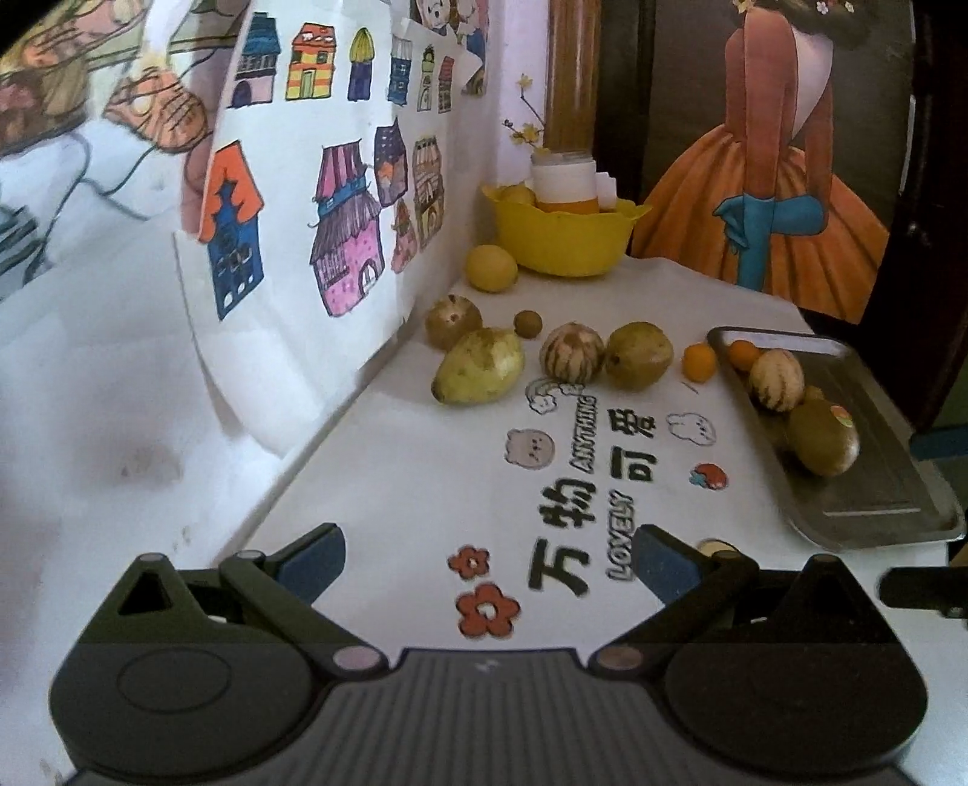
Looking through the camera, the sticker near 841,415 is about 25.9 centimetres away.
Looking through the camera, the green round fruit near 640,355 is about 32.6 centimetres away.
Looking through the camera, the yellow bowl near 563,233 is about 48.3 centimetres away.
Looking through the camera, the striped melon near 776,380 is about 32.5 centimetres away.
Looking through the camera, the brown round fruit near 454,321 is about 38.1 centimetres away.
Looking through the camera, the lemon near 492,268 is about 48.4 centimetres away.
